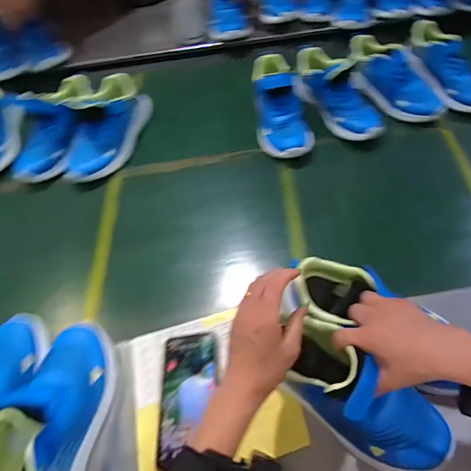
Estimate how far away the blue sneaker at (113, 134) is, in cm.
80.7
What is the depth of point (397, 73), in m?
0.76
